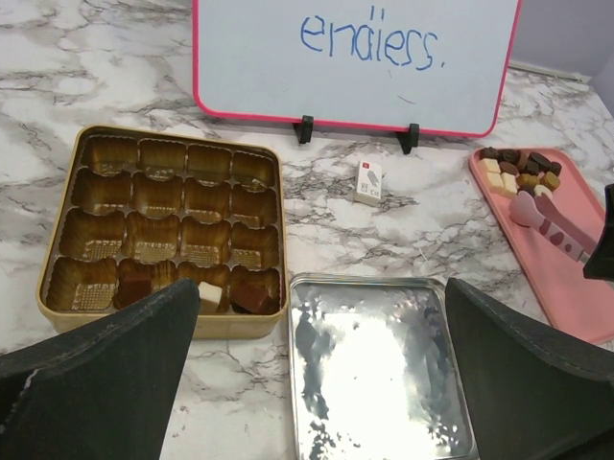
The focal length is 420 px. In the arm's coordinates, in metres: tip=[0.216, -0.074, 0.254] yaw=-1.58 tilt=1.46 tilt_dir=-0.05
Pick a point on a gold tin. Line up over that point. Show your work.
Gold tin: pixel (171, 211)
Where the gripper would land: (235, 411)
Error right in the image ≈ -0.084 m
Error up in the image ≈ 0.171 m
Image right, in the arm's axes = (cos(yaw), sin(yaw)) = (cos(-1.58), sin(-1.58)) = (-0.009, -1.000)
Image up, in the arm's axes = (-sin(yaw), cos(yaw)) = (1.000, -0.009)
Move = error right * image right + error up * image up = -0.084 * (-0.009, -1.000) + 0.171 * (1.000, -0.009) = (0.172, 0.082) m
New position = tip + move = (0.216, -0.074) + (0.172, 0.082) = (0.388, 0.008) m
Length of the move = sqrt(0.172^2 + 0.082^2) = 0.191 m
Lined up already (within 0.02 m)? 0.191 >= 0.02, so no
